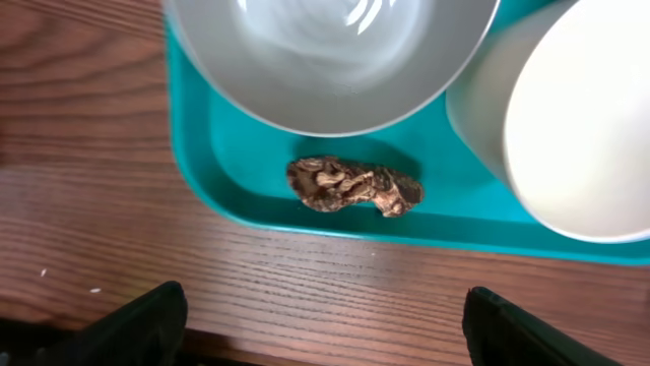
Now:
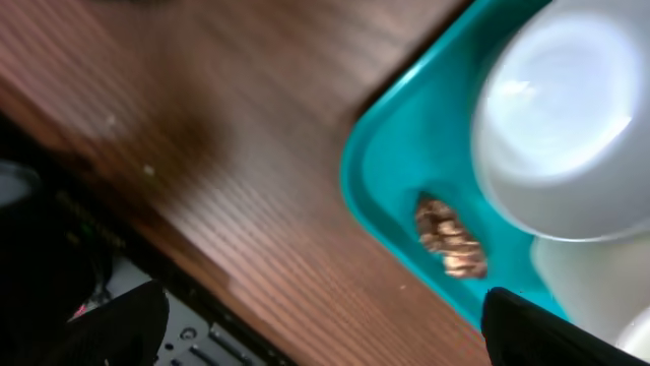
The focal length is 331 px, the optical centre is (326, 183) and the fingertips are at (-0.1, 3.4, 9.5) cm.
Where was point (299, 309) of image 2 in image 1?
[301, 330]
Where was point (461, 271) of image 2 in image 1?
[397, 207]
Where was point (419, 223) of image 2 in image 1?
[296, 192]
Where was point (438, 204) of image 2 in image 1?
[302, 163]
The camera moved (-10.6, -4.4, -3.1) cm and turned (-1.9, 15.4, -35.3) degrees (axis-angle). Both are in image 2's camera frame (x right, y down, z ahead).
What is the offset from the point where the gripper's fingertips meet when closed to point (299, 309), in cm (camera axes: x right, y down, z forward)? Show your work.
Match in image 1: (301, 330)
Lens distortion: small
With the camera's turn undone = (301, 330) rotated by (1.9, -15.4, 35.3) degrees = (128, 258)
Disparity in x = 128 − 299 = -171 px
Pixels from centre = 128 − 326 = -198 px
Depth = (focal length × move right − pixels from centre × move ahead) ÷ disparity = (331 × (-10.6) − (-198) × (-3.1)) ÷ (-171) = (-3508.6 − 613.8) ÷ (-171) = -4122.4 ÷ (-171) = 24.1 cm
Right of the camera = (x − centre x) × depth ÷ focal length = (299 − 326) × 24.1 ÷ 331 = -2.0 cm
Down from the camera = (y − centre y) × depth ÷ focal length = (309 − 183) × 24.1 ÷ 331 = 9.2 cm
From the fingertips = (right, down, depth) − fingertips = (-2.0, 9.2, 24.1) − (-0.1, 3.4, 9.5) = (-1.9, 5.8, 14.6) cm
Between the fingers? no
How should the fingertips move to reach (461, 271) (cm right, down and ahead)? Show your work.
Match in image 1: (397, 207)
Lens distortion: small
With the camera's turn undone = (397, 207) rotated by (1.9, -15.4, 35.3) degrees = (289, 206)
Disparity in x = 289 − 461 = -172 px
Pixels from centre = 289 − 326 = -37 px
Depth = (focal length × move right − pixels from centre × move ahead) ÷ disparity = (331 × (-10.6) − (-37) × (-3.1)) ÷ (-172) = (-3508.6 − 114.7) ÷ (-172) = -3623.3 ÷ (-172) = 21.1 cm
Right of the camera = (x − centre x) × depth ÷ focal length = (461 − 326) × 21.1 ÷ 331 = 8.6 cm
Down from the camera = (y − centre y) × depth ÷ focal length = (271 − 183) × 21.1 ÷ 331 = 5.6 cm
From the fingertips = (right, down, depth) − fingertips = (8.6, 5.6, 21.1) − (-0.1, 3.4, 9.5) = (8.7, 2.2, 11.6) cm
Between the fingers? no
